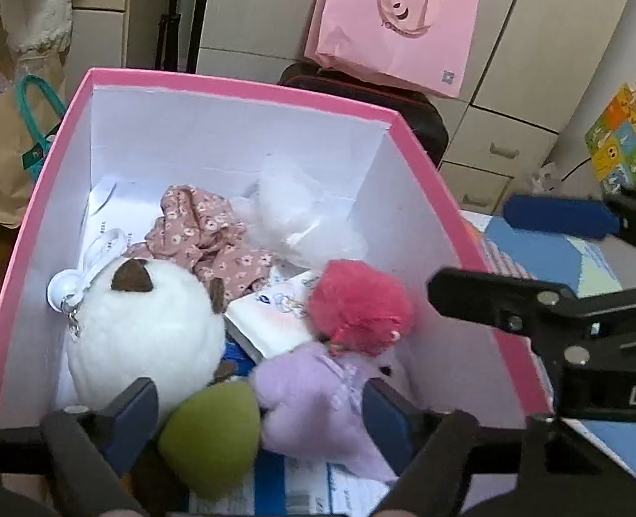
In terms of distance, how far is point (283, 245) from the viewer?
0.962 ft

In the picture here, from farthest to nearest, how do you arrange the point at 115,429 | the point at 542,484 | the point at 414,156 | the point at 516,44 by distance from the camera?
1. the point at 516,44
2. the point at 414,156
3. the point at 115,429
4. the point at 542,484

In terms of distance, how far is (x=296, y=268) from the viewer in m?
0.303

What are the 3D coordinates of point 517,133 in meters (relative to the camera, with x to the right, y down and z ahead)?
(0.573, -0.353, 1.210)

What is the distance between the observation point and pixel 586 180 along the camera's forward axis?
1.128 meters

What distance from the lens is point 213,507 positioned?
7.17 inches

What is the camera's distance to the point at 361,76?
889 mm

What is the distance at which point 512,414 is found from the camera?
183 mm

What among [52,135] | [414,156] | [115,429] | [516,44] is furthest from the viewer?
[516,44]

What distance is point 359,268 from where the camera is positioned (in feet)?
0.828

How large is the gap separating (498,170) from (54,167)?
1310 millimetres

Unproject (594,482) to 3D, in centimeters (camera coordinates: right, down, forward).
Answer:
(5.0, 3.8, 6.4)

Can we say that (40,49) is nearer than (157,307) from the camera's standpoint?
No

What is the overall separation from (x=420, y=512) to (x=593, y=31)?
1332 millimetres

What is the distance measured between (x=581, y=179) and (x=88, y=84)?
127.3 cm

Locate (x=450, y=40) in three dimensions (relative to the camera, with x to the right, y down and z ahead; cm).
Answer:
(28.2, -44.3, 85.9)

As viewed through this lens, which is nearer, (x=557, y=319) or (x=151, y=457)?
(x=557, y=319)

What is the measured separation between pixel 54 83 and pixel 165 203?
2.811ft

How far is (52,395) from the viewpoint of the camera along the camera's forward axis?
7.27 inches

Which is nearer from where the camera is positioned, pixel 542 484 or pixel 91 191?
pixel 542 484

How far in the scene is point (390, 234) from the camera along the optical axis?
30.2 cm

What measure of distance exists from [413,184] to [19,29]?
3.248 ft

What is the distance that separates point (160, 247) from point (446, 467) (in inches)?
8.27
